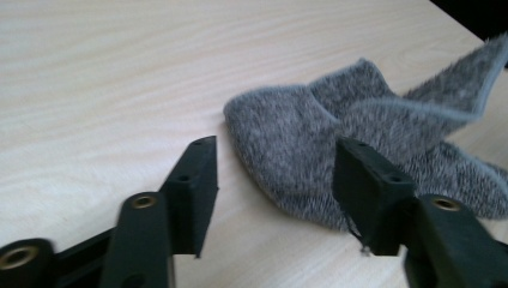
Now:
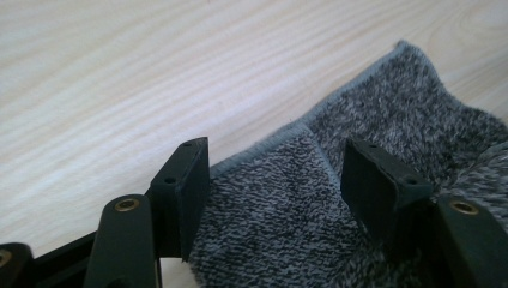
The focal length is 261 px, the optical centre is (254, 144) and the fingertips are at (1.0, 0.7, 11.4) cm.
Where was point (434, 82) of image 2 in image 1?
[382, 83]
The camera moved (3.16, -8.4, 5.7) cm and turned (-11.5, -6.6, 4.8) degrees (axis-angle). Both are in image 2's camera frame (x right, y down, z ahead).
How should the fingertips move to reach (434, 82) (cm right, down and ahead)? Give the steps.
Match in image 1: (382, 83)
Lens distortion: small
Without the rotation = (382, 83) rotated by (11.5, 6.6, -4.8) degrees = (425, 4)
Shift in y = 4 - 82 = -78 px
Pixels from centre = 4 - 144 = -140 px
Depth = (focal length * move down - pixels from centre * move ahead) / shift = (261 * (-8.4) - (-140) * 5.7) / (-78) = (-2192.4 - (-798)) / (-78) = -1394.4 / (-78) = 17.9 cm
Right of the camera = (x - centre x) * depth / focal length = (434 - 254) * 17.9 / 261 = 12.3 cm
Down from the camera = (y - centre y) * depth / focal length = (82 - 144) * 17.9 / 261 = -4.3 cm
Offset = (right, down, depth) - fingertips = (12.3, -4.3, 17.9) - (1.0, 0.7, 11.4) = (11.3, -5.0, 6.5) cm
If I closed now, would that point be between the fingertips? no
